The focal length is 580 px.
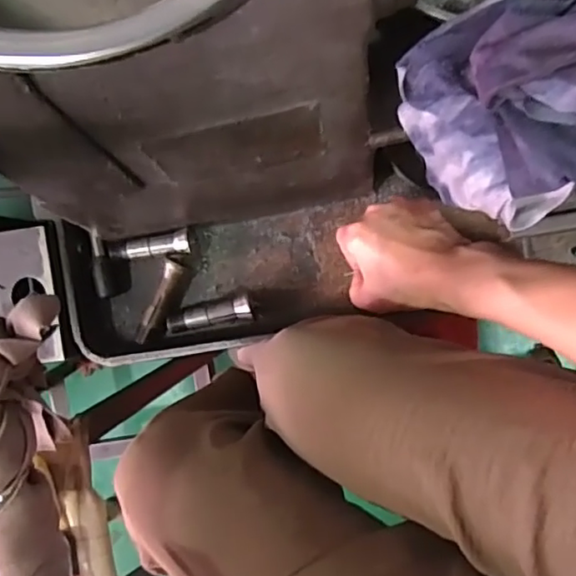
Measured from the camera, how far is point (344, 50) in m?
0.266

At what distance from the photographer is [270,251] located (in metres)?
0.490

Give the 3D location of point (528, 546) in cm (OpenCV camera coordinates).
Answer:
(13.2, 14.2, 31.2)

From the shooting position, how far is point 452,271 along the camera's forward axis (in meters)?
0.367

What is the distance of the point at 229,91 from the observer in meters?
0.280

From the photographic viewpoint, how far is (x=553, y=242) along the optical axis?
45.6 cm

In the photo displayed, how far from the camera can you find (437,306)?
38.3 cm

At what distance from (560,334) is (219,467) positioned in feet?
0.679

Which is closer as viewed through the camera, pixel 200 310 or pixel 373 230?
pixel 373 230

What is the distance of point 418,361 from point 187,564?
0.596 ft

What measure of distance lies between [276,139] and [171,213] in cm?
14.5

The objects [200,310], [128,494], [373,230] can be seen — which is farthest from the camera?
[200,310]

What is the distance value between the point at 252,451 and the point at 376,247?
159 millimetres

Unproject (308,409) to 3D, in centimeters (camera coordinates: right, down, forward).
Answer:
(1.2, 7.3, 34.2)

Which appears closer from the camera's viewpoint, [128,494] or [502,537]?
[502,537]

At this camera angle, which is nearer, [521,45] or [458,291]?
[521,45]

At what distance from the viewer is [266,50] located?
0.256 metres

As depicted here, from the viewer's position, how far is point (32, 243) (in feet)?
1.554

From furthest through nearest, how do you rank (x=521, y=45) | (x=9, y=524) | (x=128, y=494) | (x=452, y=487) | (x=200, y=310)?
(x=200, y=310) > (x=128, y=494) > (x=452, y=487) > (x=9, y=524) > (x=521, y=45)

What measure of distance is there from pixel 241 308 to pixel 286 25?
25.6cm

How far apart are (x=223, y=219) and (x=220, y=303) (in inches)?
2.78

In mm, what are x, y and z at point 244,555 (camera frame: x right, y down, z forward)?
(-25, 154, 325)

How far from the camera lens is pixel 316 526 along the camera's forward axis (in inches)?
13.54
